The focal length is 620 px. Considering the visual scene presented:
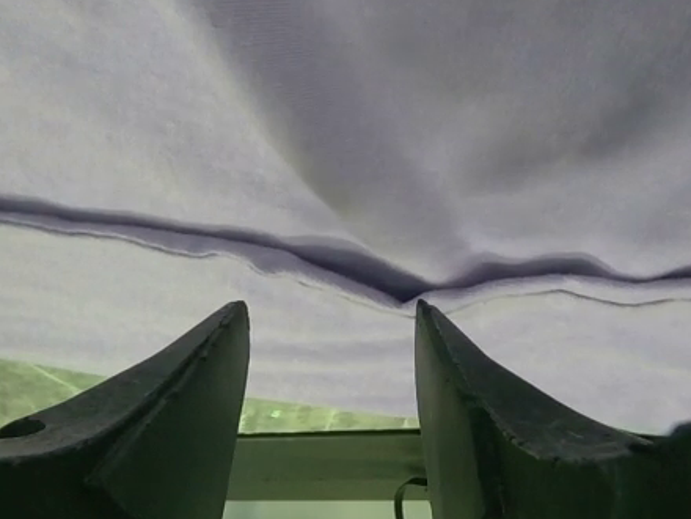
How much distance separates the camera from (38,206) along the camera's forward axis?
17.8 cm

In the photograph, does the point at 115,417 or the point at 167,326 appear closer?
the point at 115,417

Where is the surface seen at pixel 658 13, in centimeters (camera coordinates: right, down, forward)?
(6.0, -4.7, 11.4)

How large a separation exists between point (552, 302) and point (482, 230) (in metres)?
0.043

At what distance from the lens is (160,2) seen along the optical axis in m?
0.120

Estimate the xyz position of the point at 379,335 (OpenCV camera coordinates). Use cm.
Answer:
(1.2, 2.8, 22.9)

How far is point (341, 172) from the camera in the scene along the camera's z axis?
0.157 meters

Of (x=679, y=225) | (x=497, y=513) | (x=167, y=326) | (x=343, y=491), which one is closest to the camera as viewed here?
(x=497, y=513)

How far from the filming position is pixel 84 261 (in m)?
0.201

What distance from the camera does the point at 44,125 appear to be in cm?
15.1

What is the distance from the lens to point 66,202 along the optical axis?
176 mm

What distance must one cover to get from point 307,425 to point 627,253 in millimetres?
194

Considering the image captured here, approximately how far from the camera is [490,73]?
12.8 cm

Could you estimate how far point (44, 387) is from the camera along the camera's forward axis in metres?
0.300

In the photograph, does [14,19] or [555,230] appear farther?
[555,230]

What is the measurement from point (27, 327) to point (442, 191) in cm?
17.9

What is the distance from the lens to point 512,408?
0.277 ft

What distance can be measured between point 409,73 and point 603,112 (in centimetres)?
4.5

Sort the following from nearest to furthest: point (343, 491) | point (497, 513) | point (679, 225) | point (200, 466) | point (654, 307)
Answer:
point (497, 513) < point (200, 466) < point (679, 225) < point (654, 307) < point (343, 491)

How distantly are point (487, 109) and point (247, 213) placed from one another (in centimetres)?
7.3

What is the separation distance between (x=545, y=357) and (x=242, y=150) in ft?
0.471

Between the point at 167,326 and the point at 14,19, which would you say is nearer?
the point at 14,19

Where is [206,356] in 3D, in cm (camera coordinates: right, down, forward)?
(-2.4, 1.7, 10.9)
